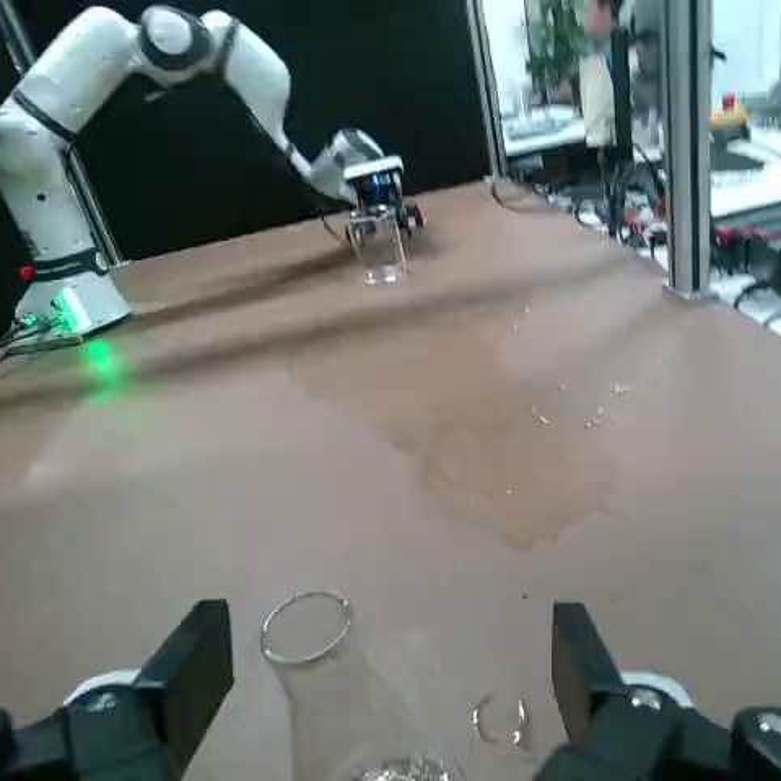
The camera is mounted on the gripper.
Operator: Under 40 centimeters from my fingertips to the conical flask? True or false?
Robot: true
